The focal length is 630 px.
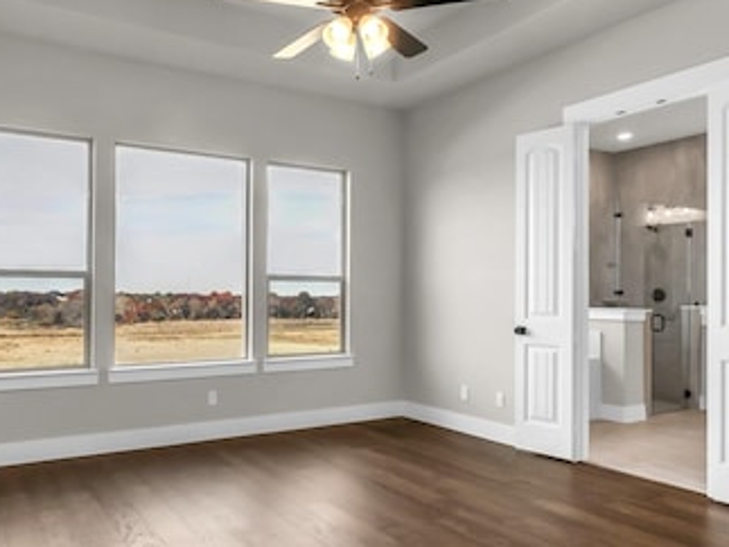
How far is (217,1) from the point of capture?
181 inches

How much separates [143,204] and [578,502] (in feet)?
12.1

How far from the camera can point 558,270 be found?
15.7 feet

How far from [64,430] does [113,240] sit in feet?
4.77

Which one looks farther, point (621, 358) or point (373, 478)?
point (621, 358)

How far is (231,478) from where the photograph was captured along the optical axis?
3.98m

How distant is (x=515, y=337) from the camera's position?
16.7ft

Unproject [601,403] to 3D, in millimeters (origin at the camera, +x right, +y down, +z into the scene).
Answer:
(2306, 1306, 6469)

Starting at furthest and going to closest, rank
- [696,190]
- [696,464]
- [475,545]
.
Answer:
[696,190]
[696,464]
[475,545]

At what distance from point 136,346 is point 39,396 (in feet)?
2.62

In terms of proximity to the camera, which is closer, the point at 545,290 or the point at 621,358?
the point at 545,290

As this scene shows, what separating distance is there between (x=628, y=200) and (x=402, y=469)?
206 inches

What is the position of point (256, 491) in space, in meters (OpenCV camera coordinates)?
(-0.67, 1.34, 3.73)

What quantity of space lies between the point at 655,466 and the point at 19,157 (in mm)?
5020

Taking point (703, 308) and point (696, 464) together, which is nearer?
point (696, 464)

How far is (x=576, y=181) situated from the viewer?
4.77m

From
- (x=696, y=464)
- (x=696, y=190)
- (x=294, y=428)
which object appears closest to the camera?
(x=696, y=464)

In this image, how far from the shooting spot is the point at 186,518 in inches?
127

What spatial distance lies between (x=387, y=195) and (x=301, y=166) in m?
0.98

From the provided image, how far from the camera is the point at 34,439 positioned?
4196 mm

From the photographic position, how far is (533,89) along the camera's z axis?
5103 mm

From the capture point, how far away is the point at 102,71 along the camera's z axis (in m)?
4.63

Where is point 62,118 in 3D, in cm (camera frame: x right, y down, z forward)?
(-221, -112, 443)
